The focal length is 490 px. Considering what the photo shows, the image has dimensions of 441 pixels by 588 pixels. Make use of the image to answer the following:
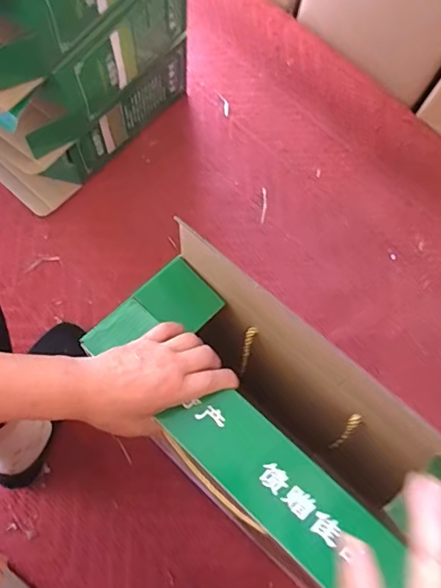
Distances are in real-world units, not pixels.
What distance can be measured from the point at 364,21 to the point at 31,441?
0.838m

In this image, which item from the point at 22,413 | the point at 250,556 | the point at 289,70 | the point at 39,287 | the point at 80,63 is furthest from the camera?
the point at 289,70

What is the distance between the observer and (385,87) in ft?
2.888

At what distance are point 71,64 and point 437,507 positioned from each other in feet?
1.966

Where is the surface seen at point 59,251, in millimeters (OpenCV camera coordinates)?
(-271, -71, 804)

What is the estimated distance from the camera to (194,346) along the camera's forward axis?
0.454 meters

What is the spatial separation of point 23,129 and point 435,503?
0.607 meters

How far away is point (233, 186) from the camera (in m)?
0.868

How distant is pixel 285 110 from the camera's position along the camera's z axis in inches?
35.78

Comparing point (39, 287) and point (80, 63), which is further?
point (39, 287)

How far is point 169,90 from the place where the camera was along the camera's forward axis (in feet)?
2.835

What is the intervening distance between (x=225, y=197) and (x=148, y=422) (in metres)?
0.507

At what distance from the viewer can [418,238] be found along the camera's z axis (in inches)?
33.38

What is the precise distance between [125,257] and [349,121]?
46.4cm

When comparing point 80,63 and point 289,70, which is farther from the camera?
point 289,70

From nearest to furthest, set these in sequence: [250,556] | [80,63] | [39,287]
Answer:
[80,63], [250,556], [39,287]

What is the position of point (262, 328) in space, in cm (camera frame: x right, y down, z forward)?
(4.2, 3.7, 51.2)

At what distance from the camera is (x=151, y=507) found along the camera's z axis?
27.45 inches

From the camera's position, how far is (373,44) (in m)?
0.853

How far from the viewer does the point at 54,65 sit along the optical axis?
1.887 ft

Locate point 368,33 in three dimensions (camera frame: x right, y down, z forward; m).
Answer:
(0.248, -0.441, 0.846)

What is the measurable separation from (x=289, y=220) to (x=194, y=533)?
0.521 m
